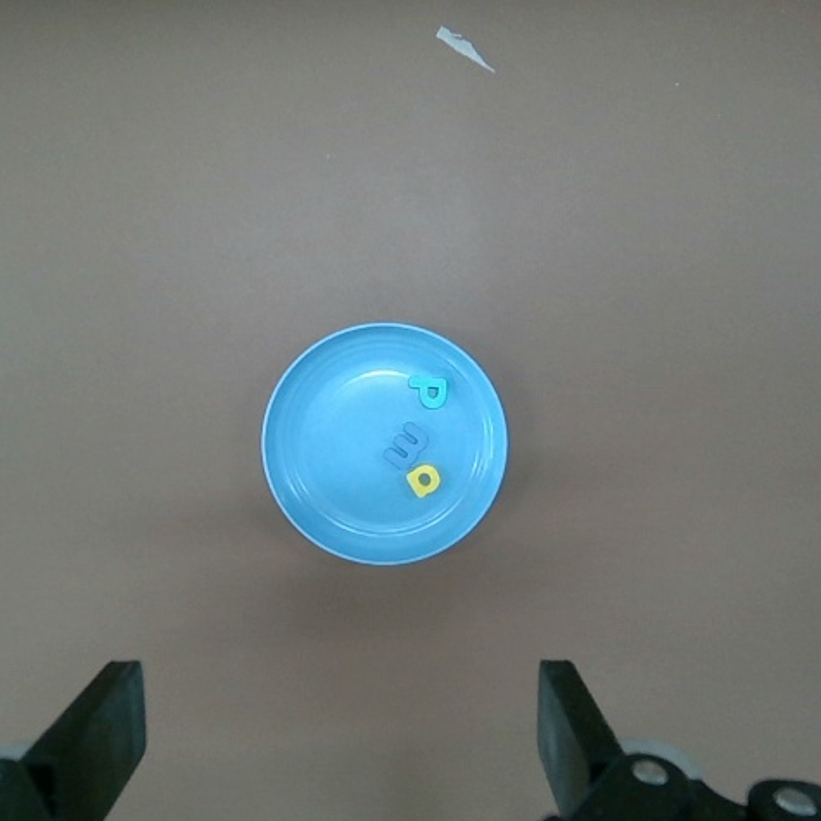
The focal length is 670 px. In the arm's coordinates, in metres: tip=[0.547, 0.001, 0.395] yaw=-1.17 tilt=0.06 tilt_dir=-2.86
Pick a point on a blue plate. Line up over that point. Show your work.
Blue plate: pixel (386, 424)
Where the gripper would land: (376, 427)
Gap right in the picture ≈ 0.007 m
Gap up in the picture ≈ 0.002 m
Picture right, in the arm's axes = (cos(yaw), sin(yaw)) = (cos(-1.17), sin(-1.17)) = (0.390, -0.921)
Picture up, in the arm's axes = (-sin(yaw), cos(yaw)) = (0.921, 0.390)
Move = gap right × picture right + gap up × picture up = 0.007 × (0.390, -0.921) + 0.002 × (0.921, 0.390) = (0.005, -0.006) m
Goal = tip + move = (0.547, 0.001) + (0.005, -0.006) = (0.552, -0.005) m
Distance to move = √(0.005² + (-0.006)²) = 0.008 m
Already lined up (within 0.02 m)? 0.008 < 0.02, so yes
